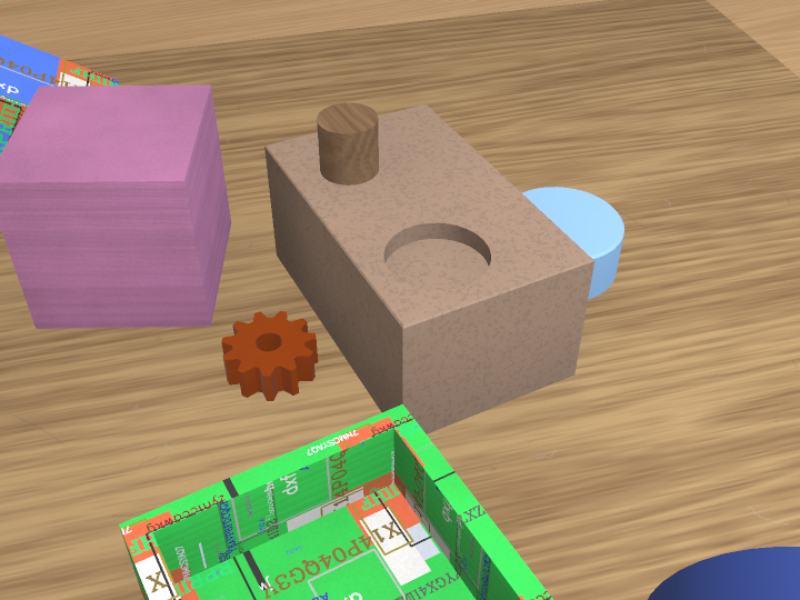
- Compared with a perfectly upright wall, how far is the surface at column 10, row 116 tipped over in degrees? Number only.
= 0
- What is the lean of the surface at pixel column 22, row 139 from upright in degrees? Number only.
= 90
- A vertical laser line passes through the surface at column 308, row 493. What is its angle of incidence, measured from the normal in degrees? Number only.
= 90
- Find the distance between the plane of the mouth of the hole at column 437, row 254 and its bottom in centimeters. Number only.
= 0.6
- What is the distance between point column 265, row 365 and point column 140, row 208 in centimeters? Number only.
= 6.4
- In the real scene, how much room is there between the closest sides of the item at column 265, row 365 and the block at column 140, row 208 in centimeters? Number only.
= 1.6
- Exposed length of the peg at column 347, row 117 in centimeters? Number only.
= 2.0
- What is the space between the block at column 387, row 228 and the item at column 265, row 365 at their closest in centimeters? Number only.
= 0.9
